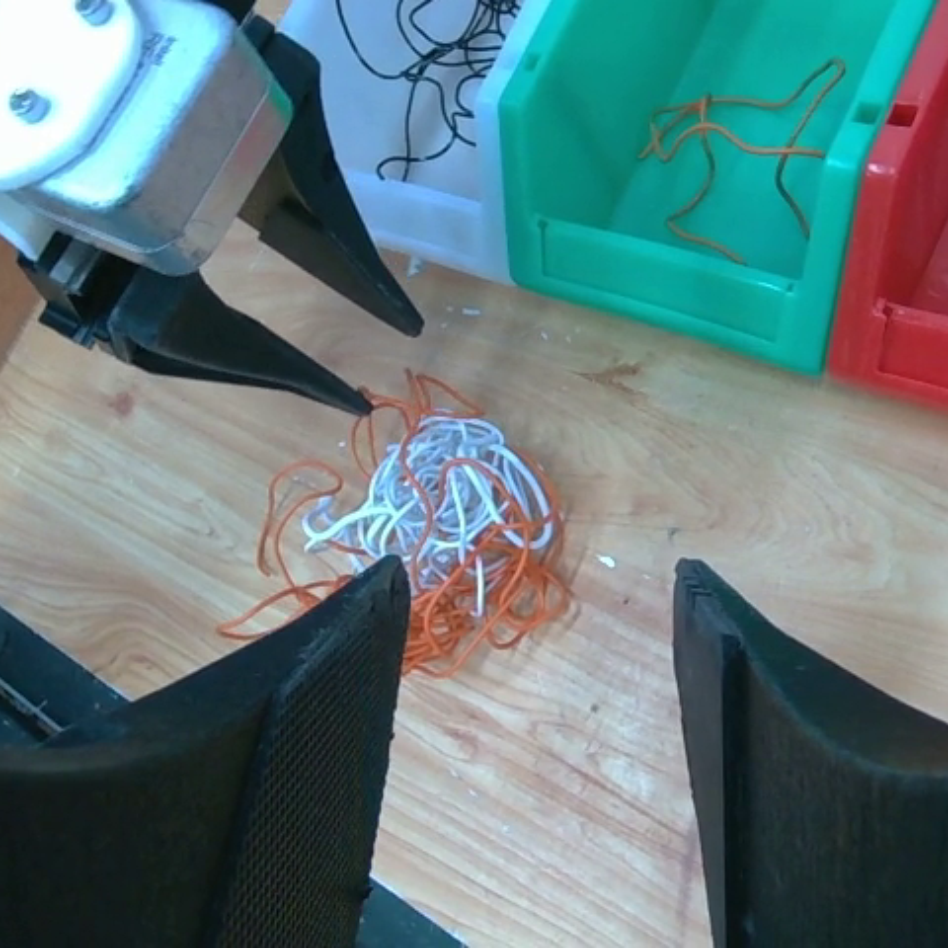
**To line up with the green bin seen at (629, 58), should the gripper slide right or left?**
right

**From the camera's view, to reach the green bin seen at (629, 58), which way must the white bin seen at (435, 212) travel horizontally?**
right

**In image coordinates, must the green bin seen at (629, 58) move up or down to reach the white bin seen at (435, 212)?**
down

